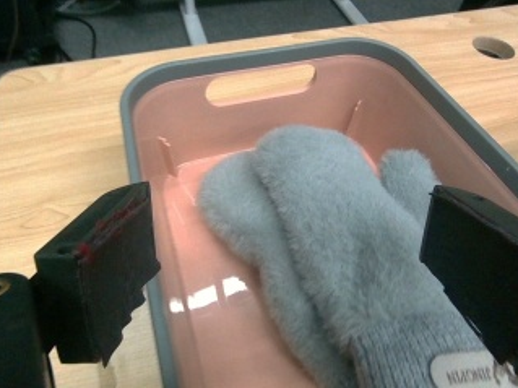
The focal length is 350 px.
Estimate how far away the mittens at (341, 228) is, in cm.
19.3
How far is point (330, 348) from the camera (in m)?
0.186
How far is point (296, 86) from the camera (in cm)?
36.2
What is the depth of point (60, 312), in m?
0.065
